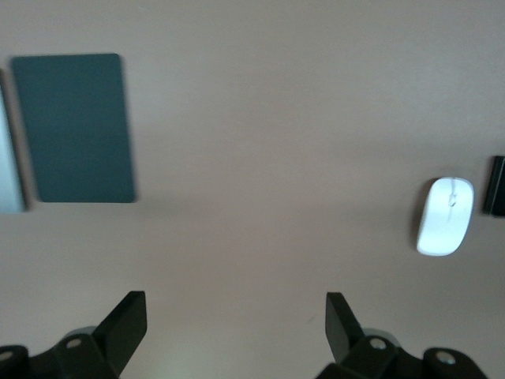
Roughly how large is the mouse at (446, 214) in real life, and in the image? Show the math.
Actual size ≈ 11.3 cm
Edges: (436, 256), (455, 178)
Size in the image = √((455 − 436)² + (256 − 178)²) = 80 px
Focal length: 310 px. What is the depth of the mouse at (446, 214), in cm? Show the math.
Distance from the camera = focal length × actual size / size in the image = 310 × 11.3 / 80 = 43.8 cm
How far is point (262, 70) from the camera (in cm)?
39.8
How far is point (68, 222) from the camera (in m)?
0.473
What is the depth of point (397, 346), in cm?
10.6
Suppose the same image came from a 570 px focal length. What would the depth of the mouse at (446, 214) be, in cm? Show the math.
Distance from the camera = focal length × actual size / size in the image = 570 × 11.3 / 80 = 80.5 cm
